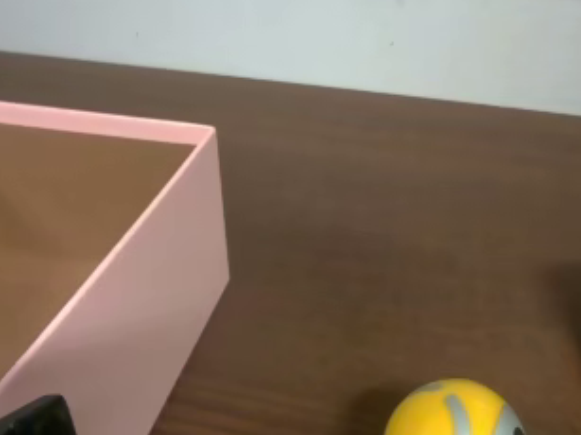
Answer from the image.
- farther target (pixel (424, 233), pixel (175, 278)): pixel (424, 233)
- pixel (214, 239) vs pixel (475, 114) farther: pixel (475, 114)
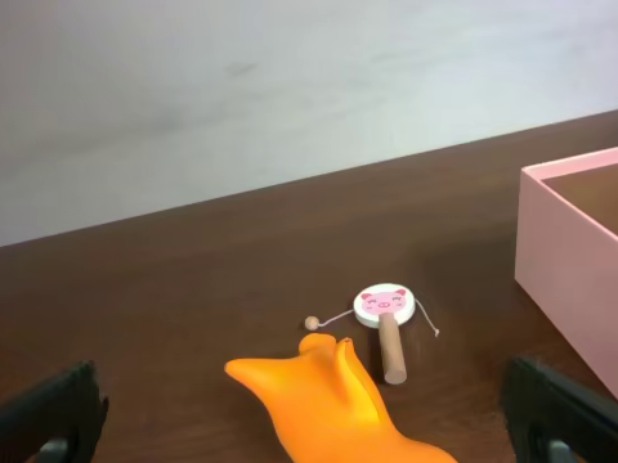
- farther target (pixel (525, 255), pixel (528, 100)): pixel (528, 100)
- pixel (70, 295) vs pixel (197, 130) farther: pixel (197, 130)
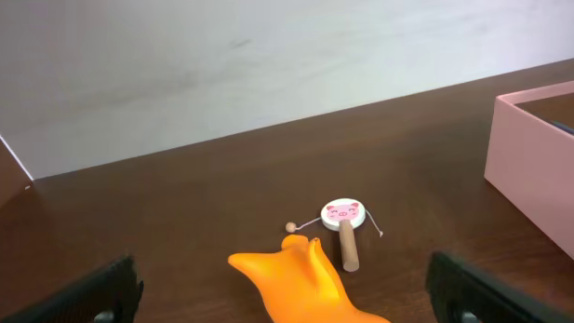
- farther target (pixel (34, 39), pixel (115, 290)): pixel (34, 39)
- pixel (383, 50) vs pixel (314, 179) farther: pixel (383, 50)
